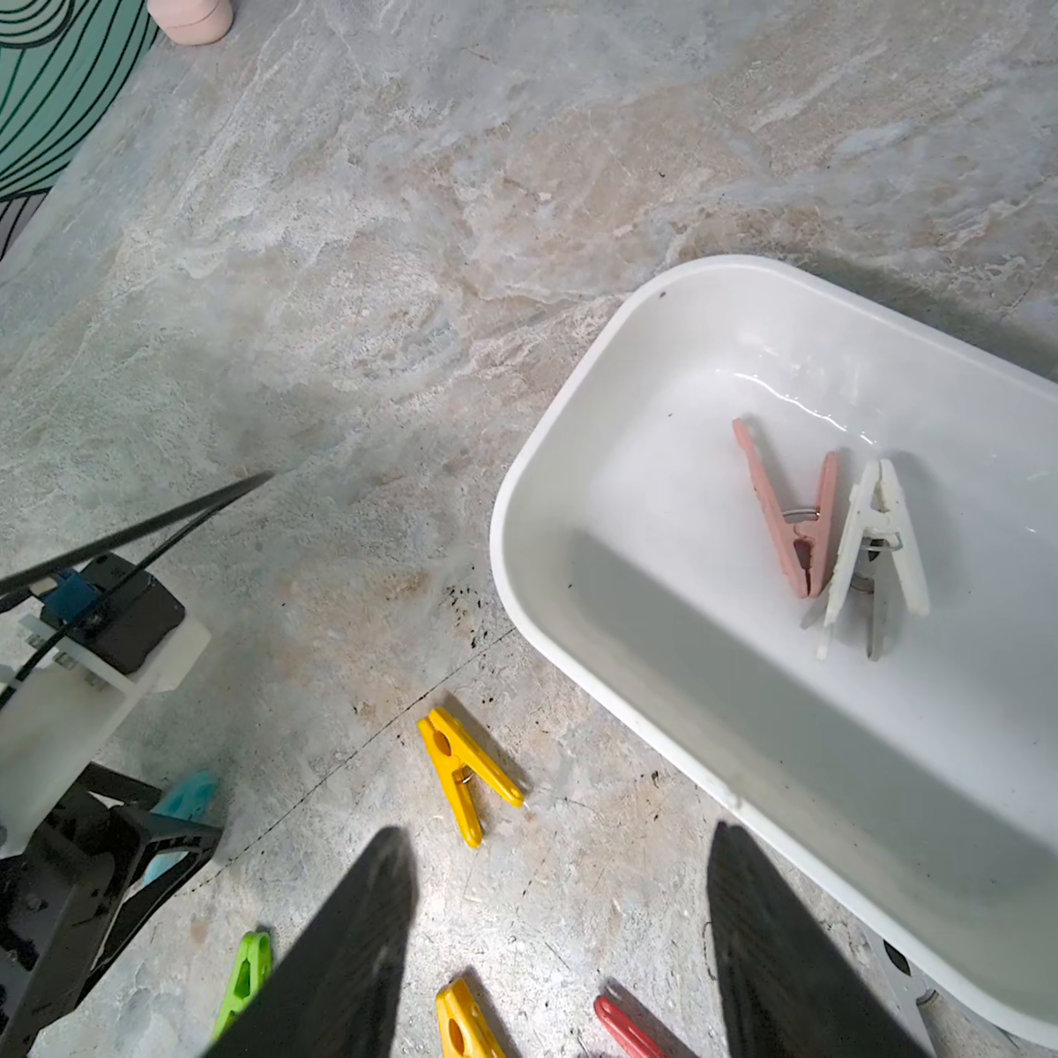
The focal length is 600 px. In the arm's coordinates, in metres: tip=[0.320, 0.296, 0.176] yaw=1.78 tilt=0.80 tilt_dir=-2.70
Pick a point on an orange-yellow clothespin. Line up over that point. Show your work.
Orange-yellow clothespin: at (453, 751)
Going straight down, the gripper lands at: (641, 780)
Offset right in the picture ≈ -0.080 m
Offset up in the picture ≈ 0.010 m
Picture right, in the arm's axes = (cos(yaw), sin(yaw)) = (cos(1.78), sin(1.78)) = (-0.208, 0.978)
Picture up, in the arm's axes = (-sin(yaw), cos(yaw)) = (-0.978, -0.208)
Move = offset right * picture right + offset up * picture up = -0.080 * (-0.208, 0.978) + 0.010 * (-0.978, -0.208) = (0.007, -0.080) m
Target = tip + move = (0.320, 0.296) + (0.007, -0.080) = (0.327, 0.216) m
Distance to move = sqrt(0.007^2 + (-0.080)^2) = 0.080 m
Lined up before the move (within 0.02 m)? 0.080 >= 0.02, so no
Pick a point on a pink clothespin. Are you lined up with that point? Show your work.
Pink clothespin: at (800, 526)
Going straight down, the gripper lands at: (641, 780)
Offset right in the picture ≈ 0.070 m
Offset up in the picture ≈ 0.095 m
Picture right, in the arm's axes = (cos(yaw), sin(yaw)) = (cos(1.78), sin(1.78)) = (-0.208, 0.978)
Picture up, in the arm's axes = (-sin(yaw), cos(yaw)) = (-0.978, -0.208)
Move = offset right * picture right + offset up * picture up = 0.070 * (-0.208, 0.978) + 0.095 * (-0.978, -0.208) = (-0.107, 0.049) m
Target = tip + move = (0.320, 0.296) + (-0.107, 0.049) = (0.213, 0.345) m
Distance to move = sqrt((-0.107)^2 + 0.049^2) = 0.118 m
Lined up (within 0.02 m)? 0.118 >= 0.02, so no
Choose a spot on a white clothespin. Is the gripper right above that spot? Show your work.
White clothespin: at (876, 519)
Going straight down, the gripper lands at: (641, 780)
Offset right in the picture ≈ 0.100 m
Offset up in the picture ≈ 0.096 m
Picture right, in the arm's axes = (cos(yaw), sin(yaw)) = (cos(1.78), sin(1.78)) = (-0.208, 0.978)
Picture up, in the arm's axes = (-sin(yaw), cos(yaw)) = (-0.978, -0.208)
Move = offset right * picture right + offset up * picture up = 0.100 * (-0.208, 0.978) + 0.096 * (-0.978, -0.208) = (-0.115, 0.078) m
Target = tip + move = (0.320, 0.296) + (-0.115, 0.078) = (0.205, 0.374) m
Distance to move = sqrt((-0.115)^2 + 0.078^2) = 0.139 m
Lined up (within 0.02 m)? 0.139 >= 0.02, so no
